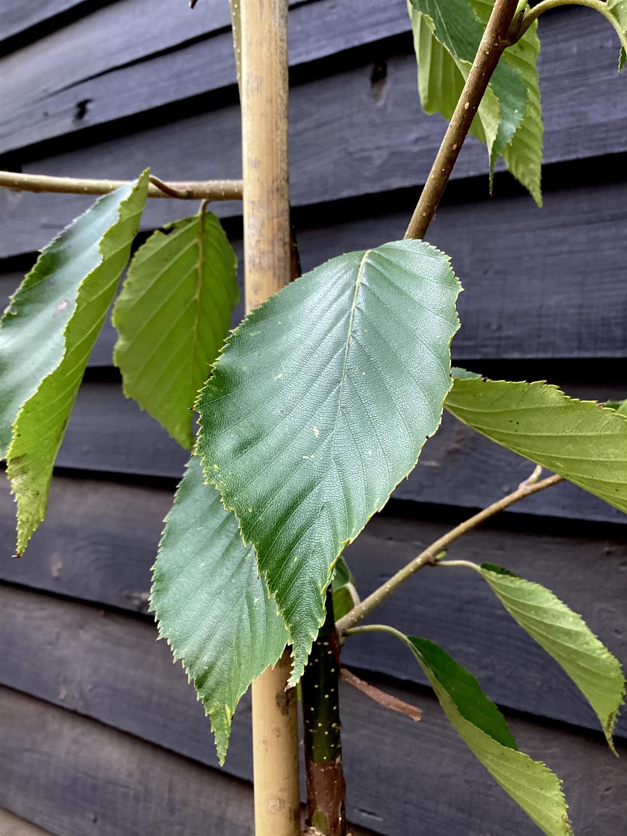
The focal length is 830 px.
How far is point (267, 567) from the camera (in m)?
0.195
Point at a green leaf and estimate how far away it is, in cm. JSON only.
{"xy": [328, 411], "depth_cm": 20.9}
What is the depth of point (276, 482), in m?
0.201
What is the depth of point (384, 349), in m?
0.215
